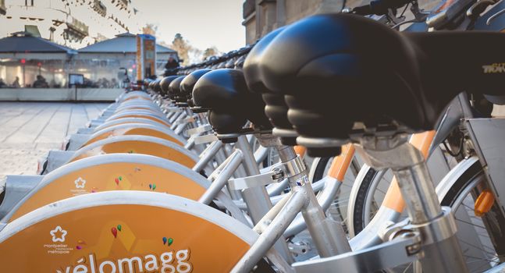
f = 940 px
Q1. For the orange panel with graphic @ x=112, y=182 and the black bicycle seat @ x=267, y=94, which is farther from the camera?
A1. It would be the orange panel with graphic.

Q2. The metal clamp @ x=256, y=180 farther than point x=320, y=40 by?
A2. Around 0.64 m deeper.

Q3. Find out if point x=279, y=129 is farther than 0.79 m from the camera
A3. yes

